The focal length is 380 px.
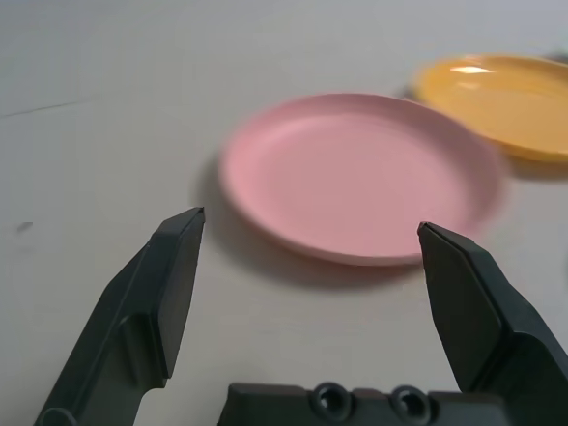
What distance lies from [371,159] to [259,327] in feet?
0.525

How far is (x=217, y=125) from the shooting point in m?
0.350

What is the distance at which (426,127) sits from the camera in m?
0.316

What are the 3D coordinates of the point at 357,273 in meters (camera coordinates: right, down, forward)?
(0.043, 0.035, 0.222)

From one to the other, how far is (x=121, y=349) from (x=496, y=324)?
78 mm

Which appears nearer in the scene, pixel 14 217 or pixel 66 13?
pixel 14 217

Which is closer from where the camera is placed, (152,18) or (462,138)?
(462,138)

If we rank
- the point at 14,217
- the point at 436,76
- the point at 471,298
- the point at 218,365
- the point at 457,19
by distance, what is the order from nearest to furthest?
1. the point at 471,298
2. the point at 218,365
3. the point at 14,217
4. the point at 436,76
5. the point at 457,19

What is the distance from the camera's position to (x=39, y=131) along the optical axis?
1.158ft

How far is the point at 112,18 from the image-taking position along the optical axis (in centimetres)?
56.7

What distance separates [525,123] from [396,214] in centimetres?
17.5

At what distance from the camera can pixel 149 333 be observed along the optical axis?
0.081m

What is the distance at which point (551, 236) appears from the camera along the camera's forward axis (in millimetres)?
239

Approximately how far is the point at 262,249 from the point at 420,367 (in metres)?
0.110

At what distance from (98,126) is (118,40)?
21.8 cm

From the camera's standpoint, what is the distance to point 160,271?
0.292 ft

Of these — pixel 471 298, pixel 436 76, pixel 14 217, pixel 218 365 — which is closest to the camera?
pixel 471 298

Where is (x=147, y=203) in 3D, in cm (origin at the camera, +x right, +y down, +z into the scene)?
(-9.8, -0.7, 27.2)

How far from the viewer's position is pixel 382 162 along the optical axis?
0.293 meters

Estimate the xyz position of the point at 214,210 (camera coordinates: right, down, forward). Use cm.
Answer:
(-4.8, -0.2, 26.5)

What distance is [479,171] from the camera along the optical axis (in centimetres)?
27.1

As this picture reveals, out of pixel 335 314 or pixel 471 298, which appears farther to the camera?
pixel 335 314
